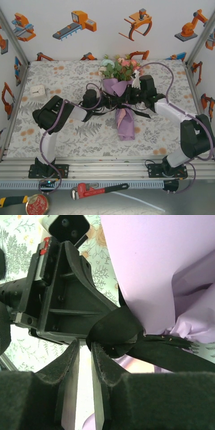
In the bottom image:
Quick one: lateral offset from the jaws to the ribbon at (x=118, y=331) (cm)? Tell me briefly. Just about 2.7 cm right.
